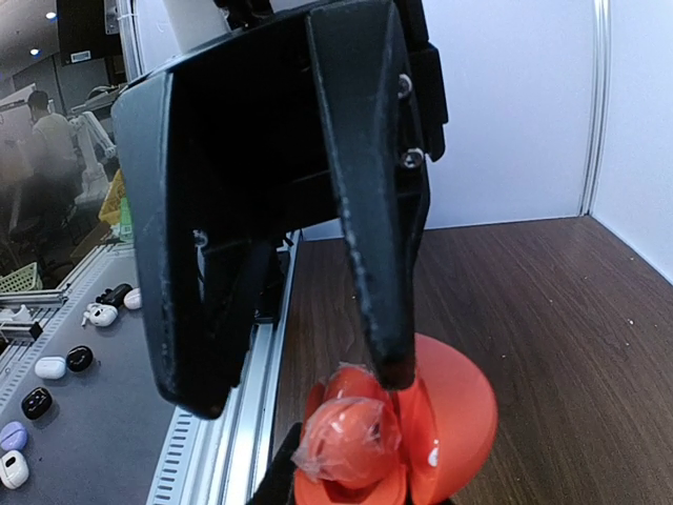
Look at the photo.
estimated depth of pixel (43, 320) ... 547 mm
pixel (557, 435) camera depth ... 301 mm
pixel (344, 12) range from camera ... 66 mm
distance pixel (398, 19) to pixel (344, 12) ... 12 mm
